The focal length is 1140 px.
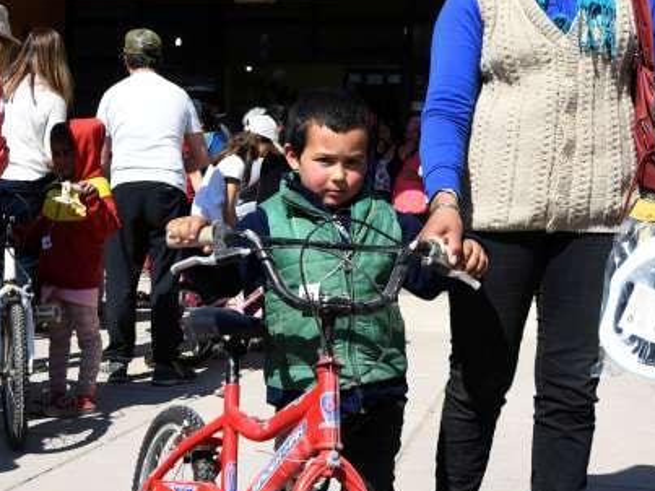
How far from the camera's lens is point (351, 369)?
9.66 feet

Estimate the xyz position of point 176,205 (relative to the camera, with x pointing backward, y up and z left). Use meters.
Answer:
(-7.11, 0.25, 0.95)

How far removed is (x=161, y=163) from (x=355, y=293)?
4365 mm

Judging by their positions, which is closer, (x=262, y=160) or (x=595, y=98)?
(x=595, y=98)

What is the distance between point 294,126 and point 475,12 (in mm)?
636

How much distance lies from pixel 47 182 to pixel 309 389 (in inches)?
131

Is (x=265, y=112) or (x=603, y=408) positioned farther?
(x=265, y=112)

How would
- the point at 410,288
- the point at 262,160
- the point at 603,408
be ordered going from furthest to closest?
the point at 262,160, the point at 603,408, the point at 410,288

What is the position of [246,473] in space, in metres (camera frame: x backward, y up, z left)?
(-4.68, -0.94, 0.34)

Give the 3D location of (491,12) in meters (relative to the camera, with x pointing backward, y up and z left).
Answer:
(-3.24, 0.65, -0.46)

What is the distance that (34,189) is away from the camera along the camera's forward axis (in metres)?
5.61

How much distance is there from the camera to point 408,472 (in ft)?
16.2

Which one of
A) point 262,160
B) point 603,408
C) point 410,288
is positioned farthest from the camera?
point 262,160

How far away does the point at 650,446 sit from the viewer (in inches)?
228

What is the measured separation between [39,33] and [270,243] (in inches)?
155

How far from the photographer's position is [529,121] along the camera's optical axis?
321 centimetres

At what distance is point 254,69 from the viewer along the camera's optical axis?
1539 centimetres

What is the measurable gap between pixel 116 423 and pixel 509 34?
3.34m

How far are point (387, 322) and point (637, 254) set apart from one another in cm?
76

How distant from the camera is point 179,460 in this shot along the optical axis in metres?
3.22

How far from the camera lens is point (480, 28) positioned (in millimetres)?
3260

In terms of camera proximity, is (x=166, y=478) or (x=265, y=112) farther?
(x=265, y=112)

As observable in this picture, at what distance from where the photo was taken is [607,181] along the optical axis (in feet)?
10.7
